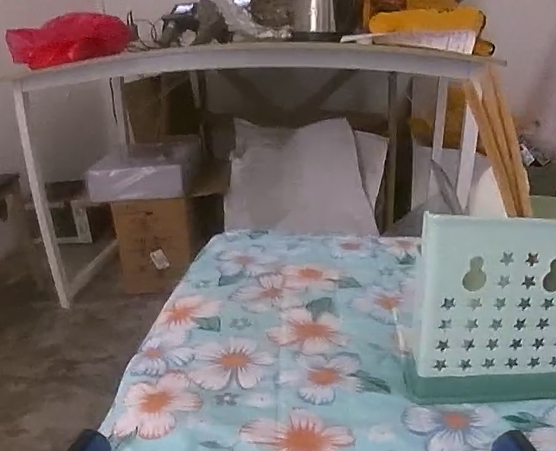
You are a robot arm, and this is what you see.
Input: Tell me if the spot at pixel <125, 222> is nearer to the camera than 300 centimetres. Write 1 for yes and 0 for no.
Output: 1
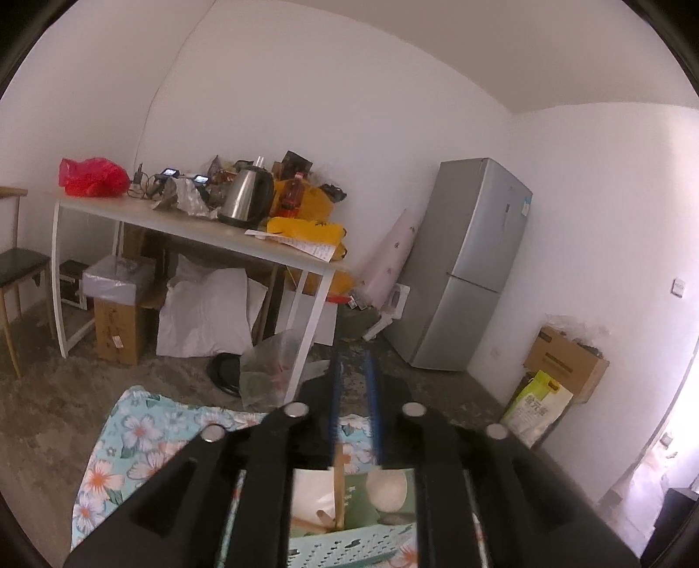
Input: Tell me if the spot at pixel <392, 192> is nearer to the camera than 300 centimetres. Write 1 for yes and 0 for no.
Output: 1
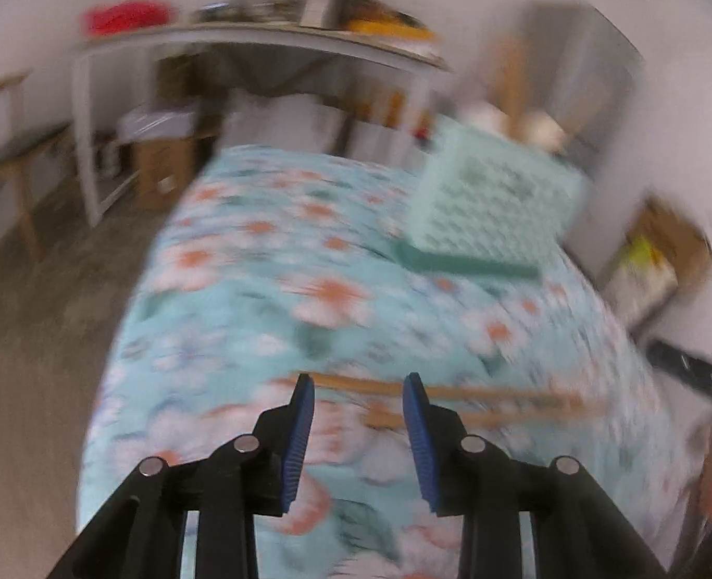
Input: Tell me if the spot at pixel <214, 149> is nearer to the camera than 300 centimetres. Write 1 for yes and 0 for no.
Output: 1
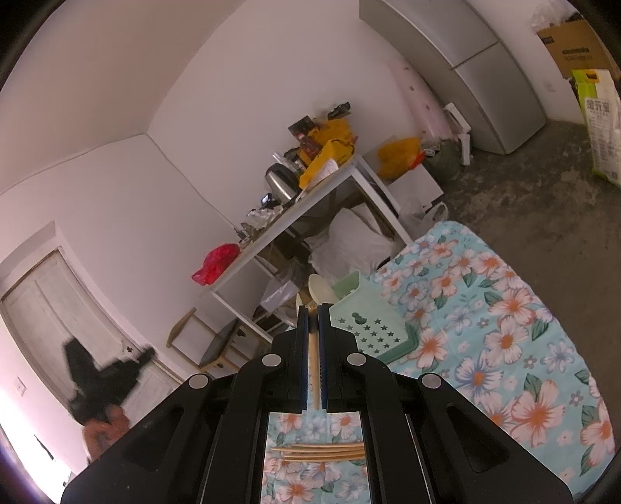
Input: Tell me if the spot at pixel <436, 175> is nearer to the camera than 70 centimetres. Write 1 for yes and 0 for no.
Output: 0
